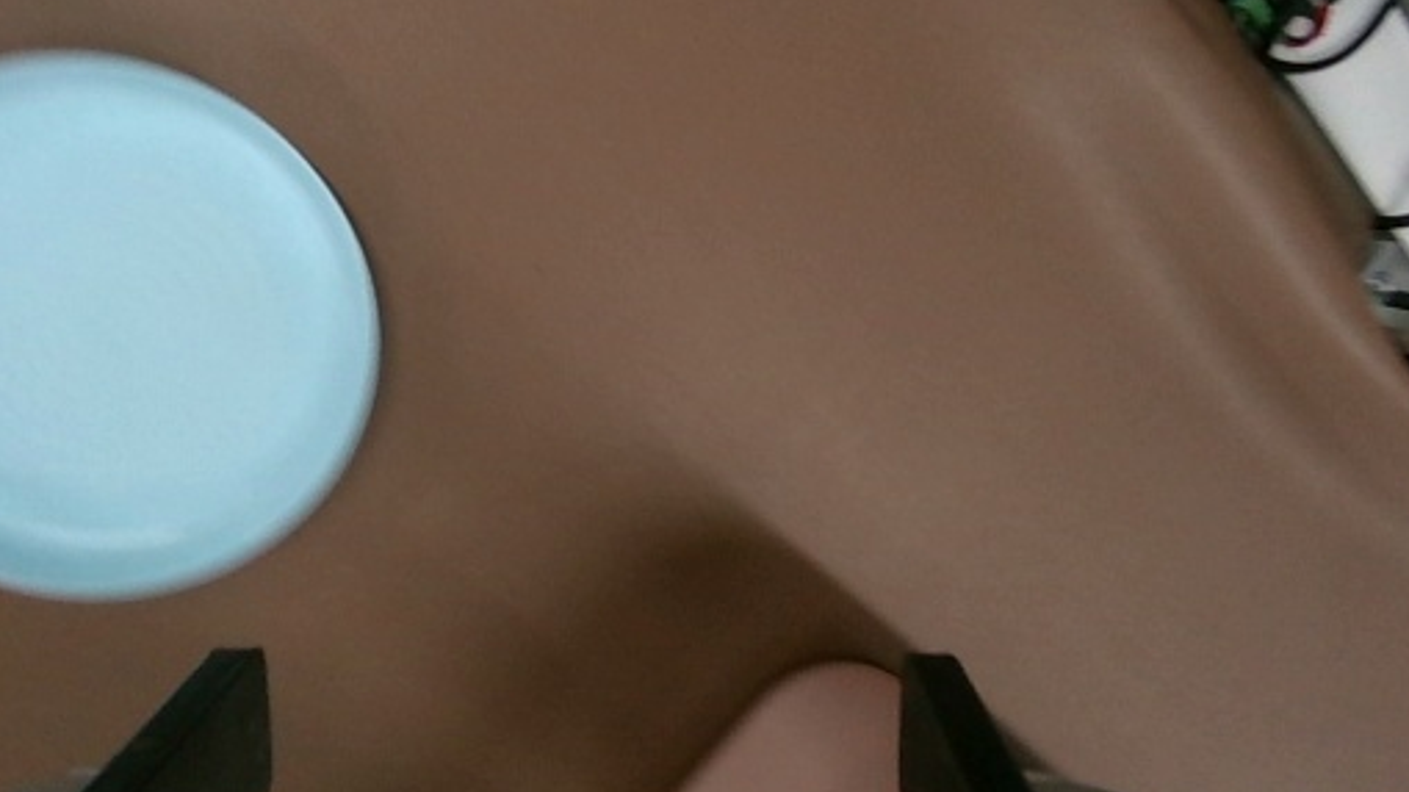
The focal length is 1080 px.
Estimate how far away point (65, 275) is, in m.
0.37
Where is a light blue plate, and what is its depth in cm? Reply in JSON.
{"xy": [78, 308], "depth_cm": 37.5}
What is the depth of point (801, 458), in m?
0.46
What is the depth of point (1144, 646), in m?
0.52
